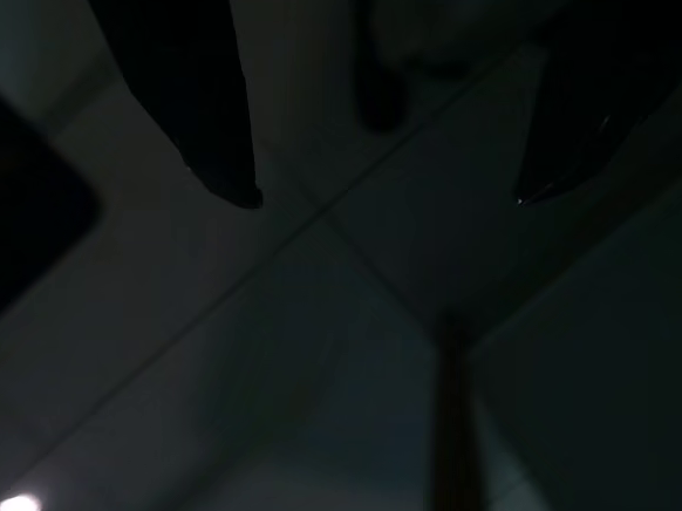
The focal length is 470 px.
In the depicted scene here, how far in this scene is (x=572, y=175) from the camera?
0.291 ft

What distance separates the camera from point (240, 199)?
99 mm

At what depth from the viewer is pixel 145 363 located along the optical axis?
0.775 metres

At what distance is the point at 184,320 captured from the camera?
29.39 inches

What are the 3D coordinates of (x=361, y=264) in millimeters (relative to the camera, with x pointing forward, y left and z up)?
(727, -32, -14)

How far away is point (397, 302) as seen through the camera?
746 mm

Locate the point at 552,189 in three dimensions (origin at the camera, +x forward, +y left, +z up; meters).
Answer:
(0.101, -0.046, 0.015)

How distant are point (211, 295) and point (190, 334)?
7.9 centimetres

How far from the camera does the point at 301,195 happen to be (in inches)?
27.28

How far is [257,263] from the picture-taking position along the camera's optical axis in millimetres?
718

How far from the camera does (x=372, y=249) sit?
0.721 meters

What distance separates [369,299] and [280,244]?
16.6 cm

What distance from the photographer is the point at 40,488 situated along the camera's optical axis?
0.843 metres

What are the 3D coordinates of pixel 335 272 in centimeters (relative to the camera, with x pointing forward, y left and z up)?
(72.8, 0.8, -2.7)
